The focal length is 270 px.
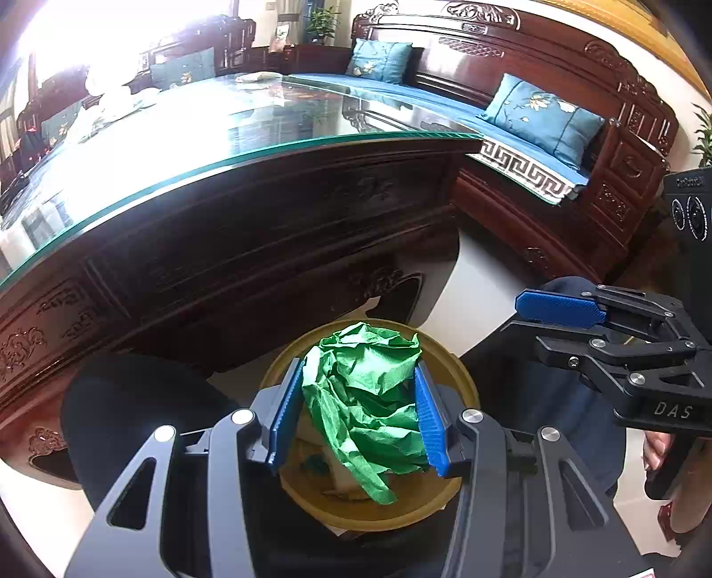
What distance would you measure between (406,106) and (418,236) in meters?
0.22

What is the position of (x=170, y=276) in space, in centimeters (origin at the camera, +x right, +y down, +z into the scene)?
(-17.4, -1.9, 21.2)

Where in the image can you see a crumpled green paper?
[370,400]

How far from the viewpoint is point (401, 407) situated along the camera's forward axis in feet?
0.34

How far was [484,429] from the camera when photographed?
0.07 m

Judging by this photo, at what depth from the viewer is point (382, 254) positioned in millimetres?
376

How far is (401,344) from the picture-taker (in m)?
0.12

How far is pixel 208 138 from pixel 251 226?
0.338 feet

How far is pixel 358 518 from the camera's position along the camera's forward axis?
240 mm

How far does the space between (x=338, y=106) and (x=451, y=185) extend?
0.681 ft

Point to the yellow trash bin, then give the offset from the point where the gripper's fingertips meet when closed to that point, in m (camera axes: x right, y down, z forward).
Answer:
[463,382], offset (0.139, 0.078, 0.198)

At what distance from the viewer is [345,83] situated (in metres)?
1.06

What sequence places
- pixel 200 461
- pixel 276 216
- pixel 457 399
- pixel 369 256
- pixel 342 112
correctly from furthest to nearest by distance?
pixel 369 256 > pixel 342 112 > pixel 276 216 > pixel 457 399 > pixel 200 461

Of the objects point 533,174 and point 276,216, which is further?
point 533,174

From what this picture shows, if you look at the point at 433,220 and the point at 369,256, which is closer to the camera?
the point at 369,256

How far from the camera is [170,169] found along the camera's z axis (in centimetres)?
15.6

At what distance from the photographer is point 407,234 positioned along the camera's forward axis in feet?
1.26

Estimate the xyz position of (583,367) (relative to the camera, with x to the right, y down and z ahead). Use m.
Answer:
(0.095, 0.030, 0.083)

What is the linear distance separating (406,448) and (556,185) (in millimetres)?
742
